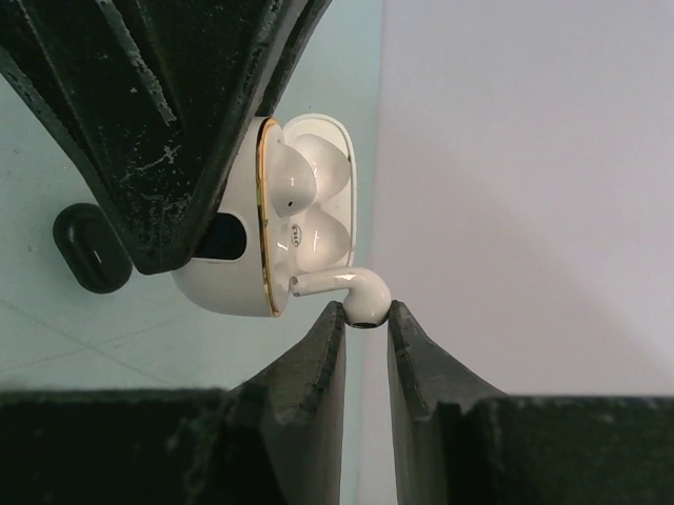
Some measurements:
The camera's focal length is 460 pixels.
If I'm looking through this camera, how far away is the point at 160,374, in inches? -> 15.9 in
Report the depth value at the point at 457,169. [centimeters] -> 71.7 cm
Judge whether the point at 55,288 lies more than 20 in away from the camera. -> No
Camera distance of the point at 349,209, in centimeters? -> 13.3 cm
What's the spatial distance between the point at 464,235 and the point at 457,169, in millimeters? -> 106 mm
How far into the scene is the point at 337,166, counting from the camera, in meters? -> 0.128 m
